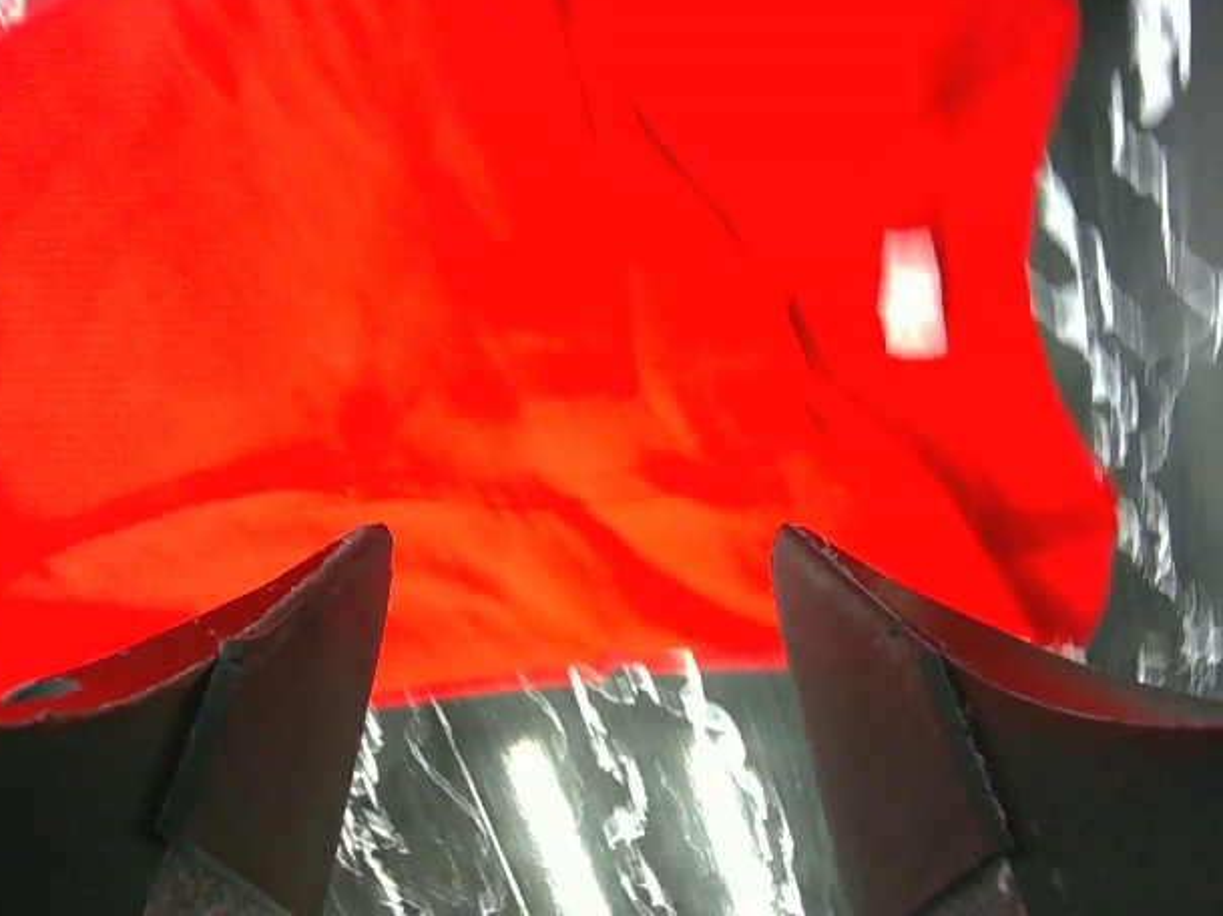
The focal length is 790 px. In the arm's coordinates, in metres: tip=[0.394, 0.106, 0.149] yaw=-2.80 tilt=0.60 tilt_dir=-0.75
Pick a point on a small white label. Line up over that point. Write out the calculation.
Small white label: pixel (912, 318)
Where the gripper would land: (702, 371)
Offset right in the picture: about 0.064 m
Offset up in the picture: about 0.023 m
Picture right, in the arm's axes = (cos(yaw), sin(yaw)) = (cos(-2.80), sin(-2.80)) = (-0.942, -0.335)
Picture up, in the arm's axes = (-sin(yaw), cos(yaw)) = (0.335, -0.942)
Move = offset right * picture right + offset up * picture up = 0.064 * (-0.942, -0.335) + 0.023 * (0.335, -0.942) = (-0.053, -0.043) m
New position = tip + move = (0.394, 0.106) + (-0.053, -0.043) = (0.341, 0.063) m
Length of the move = sqrt((-0.053)^2 + (-0.043)^2) = 0.068 m
Lined up before the move (within 0.02 m)? 0.068 >= 0.02, so no
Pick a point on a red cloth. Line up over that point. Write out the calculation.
Red cloth: pixel (434, 248)
Where the gripper would land: (702, 371)
Offset right in the picture: about -0.100 m
Offset up in the picture: about 0.039 m
Picture right, in the arm's axes = (cos(yaw), sin(yaw)) = (cos(-2.80), sin(-2.80)) = (-0.942, -0.335)
Picture up, in the arm's axes = (-sin(yaw), cos(yaw)) = (0.335, -0.942)
Move = offset right * picture right + offset up * picture up = -0.100 * (-0.942, -0.335) + 0.039 * (0.335, -0.942) = (0.107, -0.003) m
New position = tip + move = (0.394, 0.106) + (0.107, -0.003) = (0.501, 0.103) m
Length of the move = sqrt(0.107^2 + (-0.003)^2) = 0.107 m
Lined up before the move (within 0.02 m)? 0.107 >= 0.02, so no
